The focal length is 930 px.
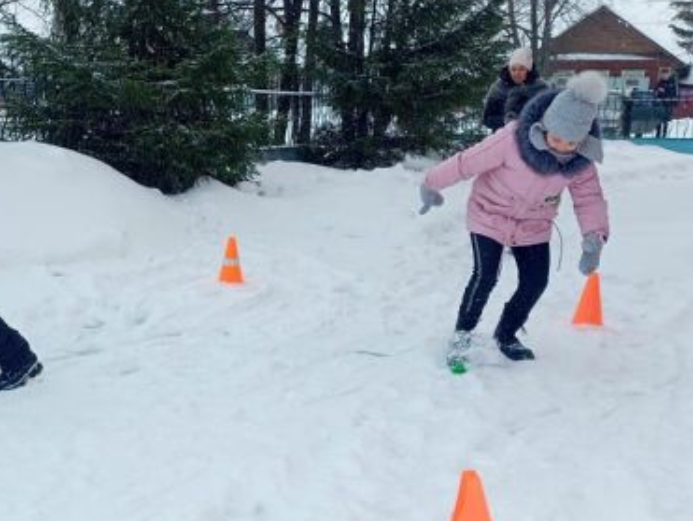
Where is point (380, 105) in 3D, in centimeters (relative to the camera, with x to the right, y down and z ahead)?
(46, -224, 1396)

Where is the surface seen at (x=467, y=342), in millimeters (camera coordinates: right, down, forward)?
(663, 458, 5264)

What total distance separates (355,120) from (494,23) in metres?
2.36

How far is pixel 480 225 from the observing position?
525cm

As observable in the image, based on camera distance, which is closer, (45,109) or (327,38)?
(45,109)

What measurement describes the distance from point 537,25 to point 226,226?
83.2ft

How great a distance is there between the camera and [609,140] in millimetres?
22844

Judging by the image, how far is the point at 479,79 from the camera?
14.1 m

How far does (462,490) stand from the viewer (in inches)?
111

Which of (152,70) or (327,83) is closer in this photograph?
(152,70)

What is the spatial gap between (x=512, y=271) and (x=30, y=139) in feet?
16.6

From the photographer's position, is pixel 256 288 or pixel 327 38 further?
pixel 327 38

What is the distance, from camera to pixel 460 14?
550 inches

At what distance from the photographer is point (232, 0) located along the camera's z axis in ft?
50.4

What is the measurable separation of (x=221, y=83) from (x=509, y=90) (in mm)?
3075

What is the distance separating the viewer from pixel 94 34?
946 centimetres

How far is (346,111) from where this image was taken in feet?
46.5

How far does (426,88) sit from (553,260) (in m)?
6.17

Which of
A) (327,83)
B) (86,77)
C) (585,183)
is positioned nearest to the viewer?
(585,183)

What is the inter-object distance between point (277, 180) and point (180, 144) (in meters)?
2.69

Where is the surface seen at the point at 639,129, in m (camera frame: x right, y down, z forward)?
(7.32, -3.25, 25.06)

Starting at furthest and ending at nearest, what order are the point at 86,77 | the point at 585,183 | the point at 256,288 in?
the point at 86,77, the point at 256,288, the point at 585,183

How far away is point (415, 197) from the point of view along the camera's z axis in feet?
38.1
